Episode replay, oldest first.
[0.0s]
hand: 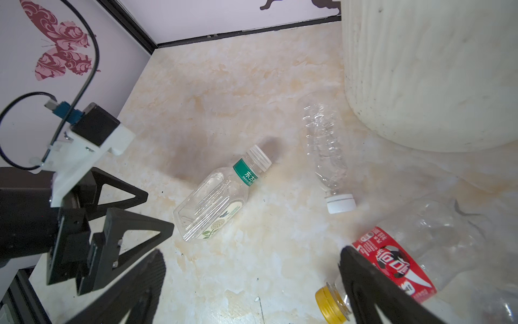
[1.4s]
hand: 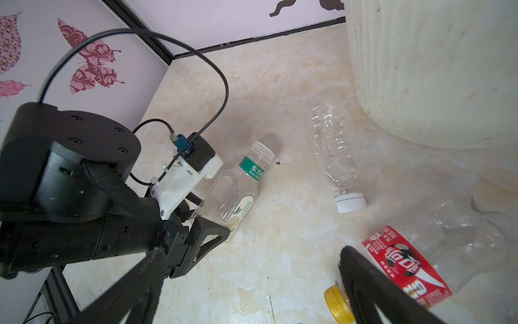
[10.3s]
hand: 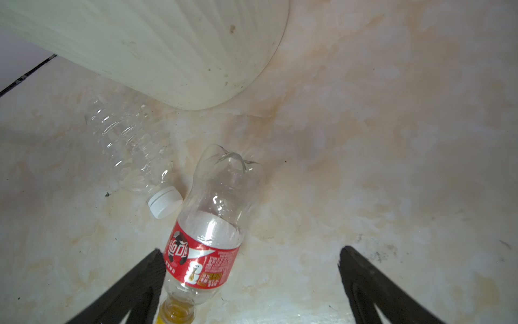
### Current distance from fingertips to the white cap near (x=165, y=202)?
approx. 12.9 cm

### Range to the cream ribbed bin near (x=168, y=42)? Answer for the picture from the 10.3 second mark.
approx. 11.8 cm

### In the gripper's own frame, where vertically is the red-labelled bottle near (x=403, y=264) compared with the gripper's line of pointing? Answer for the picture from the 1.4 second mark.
down: 5.8 cm

